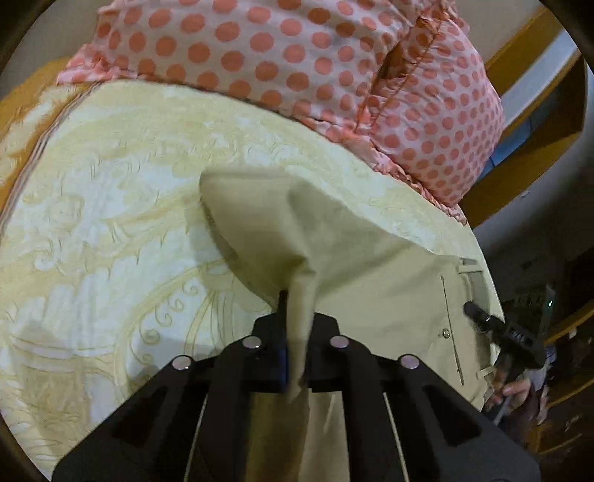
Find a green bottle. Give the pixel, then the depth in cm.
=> I'd need a view that shows the green bottle, and this one doesn't.
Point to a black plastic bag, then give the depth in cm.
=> I don't see a black plastic bag.
